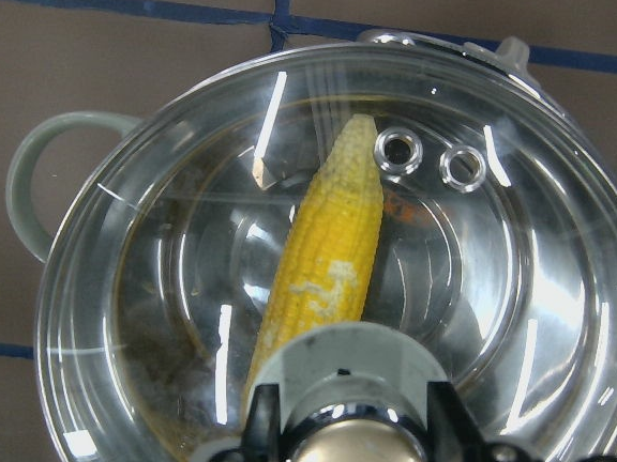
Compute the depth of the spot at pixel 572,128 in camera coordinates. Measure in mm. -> Around 184 mm
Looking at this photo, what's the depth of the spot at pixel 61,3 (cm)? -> Around 30.0 cm
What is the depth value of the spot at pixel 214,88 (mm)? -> Around 183 mm
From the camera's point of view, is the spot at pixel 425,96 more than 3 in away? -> Yes
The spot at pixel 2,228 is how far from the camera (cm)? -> Around 34.4 cm
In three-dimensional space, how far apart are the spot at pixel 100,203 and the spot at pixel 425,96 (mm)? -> Around 135 mm
